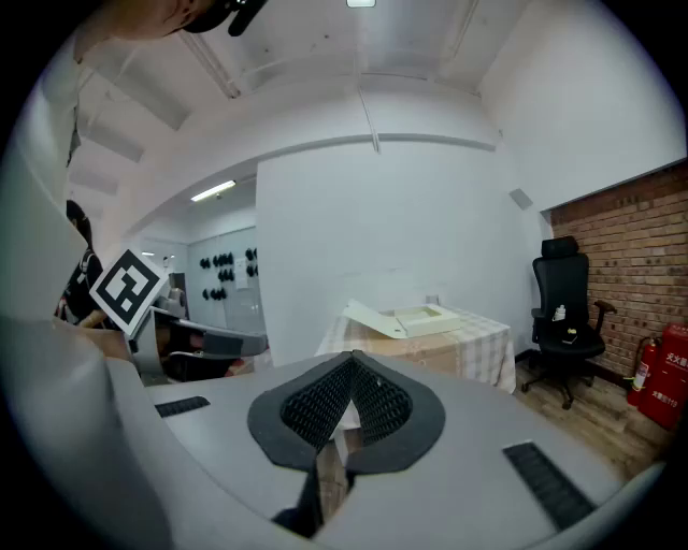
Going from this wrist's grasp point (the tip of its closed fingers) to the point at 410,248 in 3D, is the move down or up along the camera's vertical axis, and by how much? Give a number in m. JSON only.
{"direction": "up", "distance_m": 0.230}

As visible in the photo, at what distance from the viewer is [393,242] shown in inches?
43.89

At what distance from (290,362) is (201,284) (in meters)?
3.842

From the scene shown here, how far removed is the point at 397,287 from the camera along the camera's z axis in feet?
3.644

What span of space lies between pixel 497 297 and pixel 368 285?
1.096m

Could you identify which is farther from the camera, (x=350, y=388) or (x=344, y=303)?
(x=344, y=303)

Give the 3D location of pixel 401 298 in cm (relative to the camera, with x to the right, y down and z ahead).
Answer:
(36.1, 17.3, 110.8)

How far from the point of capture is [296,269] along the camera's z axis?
3.773ft

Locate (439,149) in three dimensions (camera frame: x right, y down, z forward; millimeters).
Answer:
(769, -1072, 1101)

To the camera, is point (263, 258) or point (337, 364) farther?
point (263, 258)

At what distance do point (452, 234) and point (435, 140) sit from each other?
0.882 m

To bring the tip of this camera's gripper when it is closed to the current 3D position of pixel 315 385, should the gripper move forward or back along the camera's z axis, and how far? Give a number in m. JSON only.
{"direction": "back", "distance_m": 0.038}

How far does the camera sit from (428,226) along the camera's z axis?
1.104 m

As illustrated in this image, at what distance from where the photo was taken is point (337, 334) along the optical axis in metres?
0.779

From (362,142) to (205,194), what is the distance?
3.395m

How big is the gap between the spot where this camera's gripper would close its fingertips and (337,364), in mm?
17

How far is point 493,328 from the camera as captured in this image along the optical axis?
0.526 metres

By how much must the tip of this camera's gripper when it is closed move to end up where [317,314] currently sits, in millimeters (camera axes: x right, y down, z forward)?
(-227, 240, 1032)

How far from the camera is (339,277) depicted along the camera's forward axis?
1132 mm

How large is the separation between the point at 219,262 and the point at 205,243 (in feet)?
2.321

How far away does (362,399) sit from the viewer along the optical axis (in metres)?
0.085

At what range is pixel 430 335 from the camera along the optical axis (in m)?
0.606

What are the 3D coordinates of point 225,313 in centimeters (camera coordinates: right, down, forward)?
(-289.7, 91.9, 317.7)

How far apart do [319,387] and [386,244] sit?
1113mm

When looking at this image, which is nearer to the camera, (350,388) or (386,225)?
(350,388)
